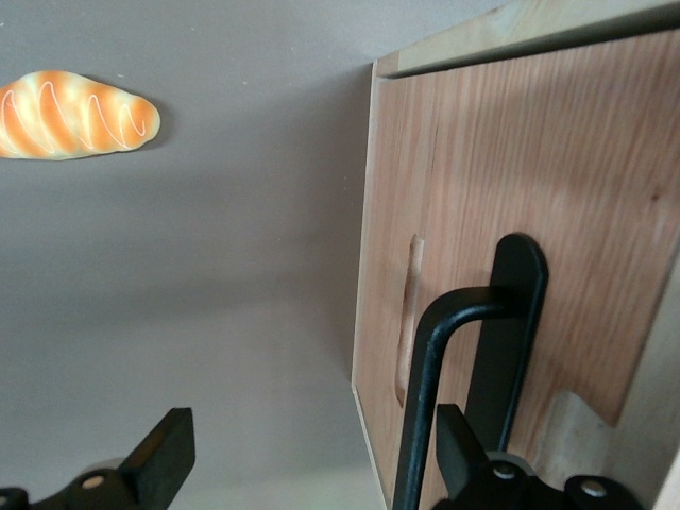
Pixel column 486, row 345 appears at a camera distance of sixteen centimetres.
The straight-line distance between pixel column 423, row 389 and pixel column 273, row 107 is twenty-eight centimetres.
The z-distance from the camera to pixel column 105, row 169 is thirty-five centimetres.
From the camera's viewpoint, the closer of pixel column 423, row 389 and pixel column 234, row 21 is pixel column 423, row 389.
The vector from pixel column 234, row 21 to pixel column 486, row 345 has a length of thirty-one centimetres.
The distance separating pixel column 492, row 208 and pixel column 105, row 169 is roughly thirty-three centimetres.
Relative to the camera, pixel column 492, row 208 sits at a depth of sixteen centimetres.
